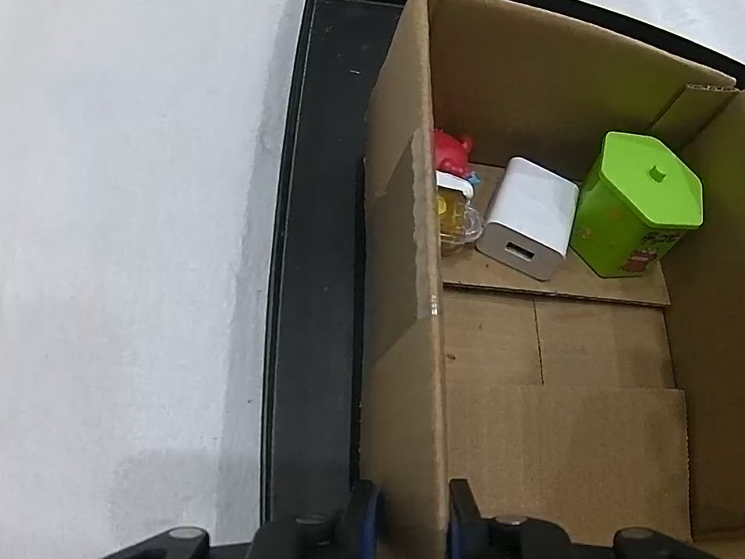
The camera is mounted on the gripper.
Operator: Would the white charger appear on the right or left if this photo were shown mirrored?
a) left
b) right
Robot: a
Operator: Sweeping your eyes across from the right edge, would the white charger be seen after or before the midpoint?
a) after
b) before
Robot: b
